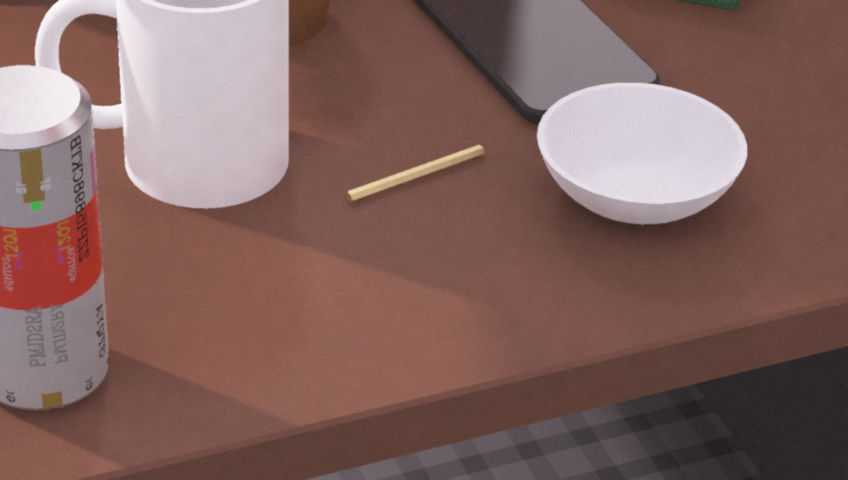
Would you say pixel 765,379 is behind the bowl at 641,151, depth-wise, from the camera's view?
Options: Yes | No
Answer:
Yes
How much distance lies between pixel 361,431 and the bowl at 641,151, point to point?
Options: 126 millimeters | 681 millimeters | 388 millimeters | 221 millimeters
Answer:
221 millimeters
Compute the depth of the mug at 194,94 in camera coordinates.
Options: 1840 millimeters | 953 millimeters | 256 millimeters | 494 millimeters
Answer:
953 millimeters
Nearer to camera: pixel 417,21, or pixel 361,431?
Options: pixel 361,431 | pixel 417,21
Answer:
pixel 361,431
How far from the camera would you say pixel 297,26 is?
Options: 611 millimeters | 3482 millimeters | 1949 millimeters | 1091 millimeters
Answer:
1091 millimeters
